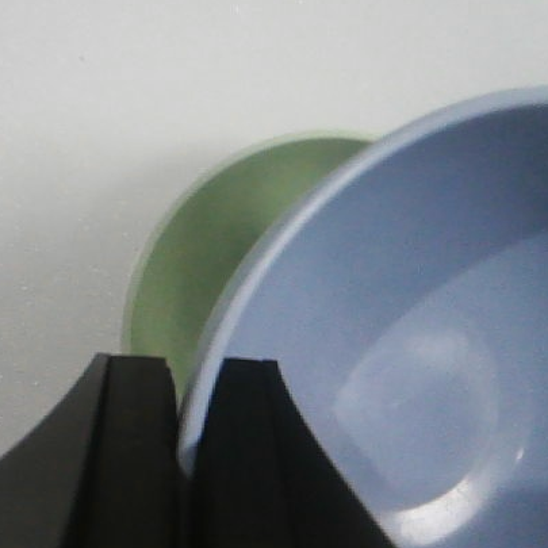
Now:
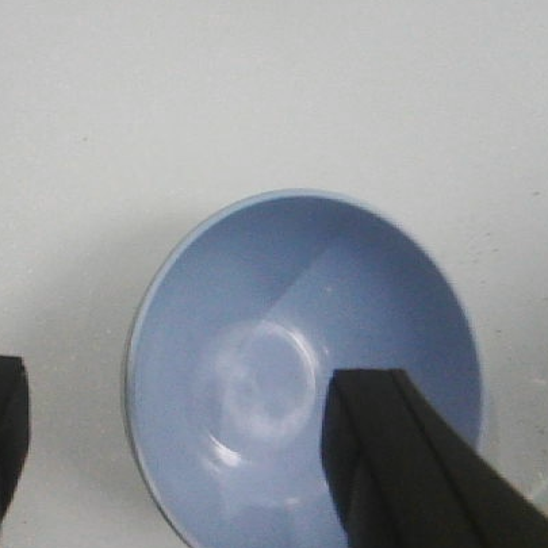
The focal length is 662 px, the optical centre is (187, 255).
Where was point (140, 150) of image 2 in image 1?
[142, 74]
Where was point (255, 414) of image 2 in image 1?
hidden
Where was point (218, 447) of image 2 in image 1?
hidden
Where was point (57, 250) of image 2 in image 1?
[49, 186]
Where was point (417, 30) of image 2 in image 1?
out of view
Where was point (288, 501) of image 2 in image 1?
hidden
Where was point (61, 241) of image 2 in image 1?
[54, 175]
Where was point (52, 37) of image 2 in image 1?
out of view
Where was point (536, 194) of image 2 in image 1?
out of view
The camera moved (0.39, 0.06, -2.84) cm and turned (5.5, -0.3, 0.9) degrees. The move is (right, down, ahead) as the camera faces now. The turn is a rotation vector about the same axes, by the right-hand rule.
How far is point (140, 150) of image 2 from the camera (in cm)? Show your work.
In image 1: (142, 74)
Lens distortion: small
With the camera's turn undone = (142, 74) rotated by (-5.5, 0.3, -0.9) degrees = (144, 141)
Shift in y = 141 - 150 = -9 px, too small to triangulate
Estimated depth ≈ 30.8 cm
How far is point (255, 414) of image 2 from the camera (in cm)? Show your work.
In image 1: hidden, so can't triangulate
Estimated depth ≈ 29.4 cm
